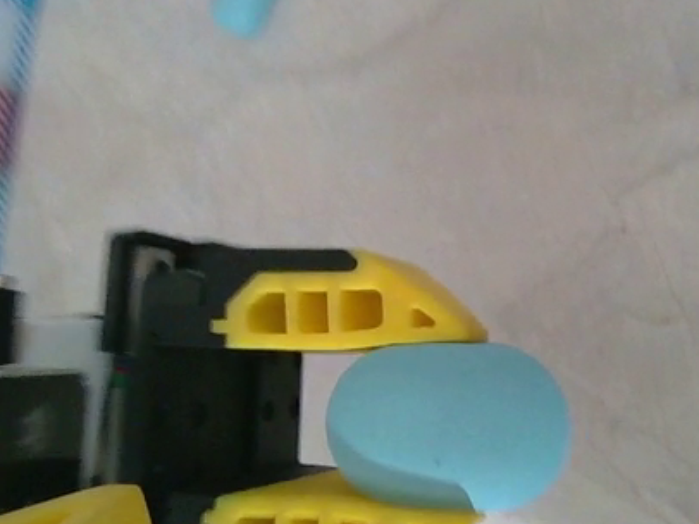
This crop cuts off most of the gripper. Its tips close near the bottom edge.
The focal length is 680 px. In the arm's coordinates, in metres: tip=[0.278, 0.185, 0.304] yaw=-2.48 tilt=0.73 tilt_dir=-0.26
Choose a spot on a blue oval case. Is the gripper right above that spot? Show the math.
Blue oval case: pixel (445, 428)
Going straight down, the gripper lands at: (571, 442)
Offset right in the image: about -0.027 m
Offset up in the image: about 0.003 m
Image right, in the arm's axes = (cos(yaw), sin(yaw)) = (cos(-2.48), sin(-2.48)) = (-0.789, -0.614)
Image up, in the arm's axes = (-sin(yaw), cos(yaw)) = (0.614, -0.789)
Move = offset right * image right + offset up * image up = -0.027 * (-0.789, -0.614) + 0.003 * (0.614, -0.789) = (0.023, 0.014) m
Goal = tip + move = (0.278, 0.185) + (0.023, 0.014) = (0.301, 0.199) m
Distance to move = sqrt(0.023^2 + 0.014^2) = 0.027 m
Lined up (within 0.02 m)? 0.027 >= 0.02, so no
